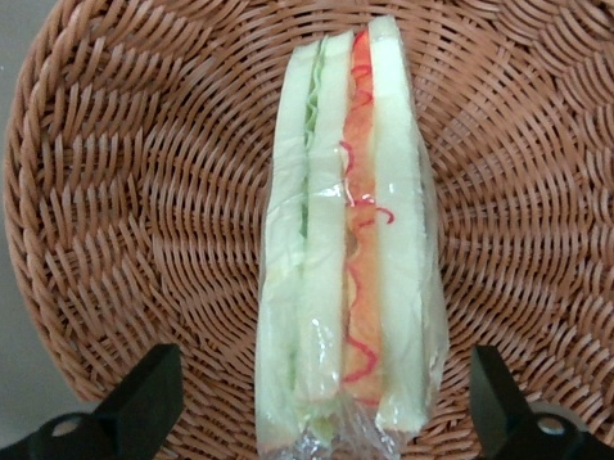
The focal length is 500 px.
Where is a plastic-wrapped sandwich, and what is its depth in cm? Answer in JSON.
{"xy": [353, 342], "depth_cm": 13.8}
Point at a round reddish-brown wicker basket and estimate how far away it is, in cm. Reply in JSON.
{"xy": [573, 117], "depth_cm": 22.2}
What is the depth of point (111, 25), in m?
0.193
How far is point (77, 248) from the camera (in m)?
0.229
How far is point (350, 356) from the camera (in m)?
0.137
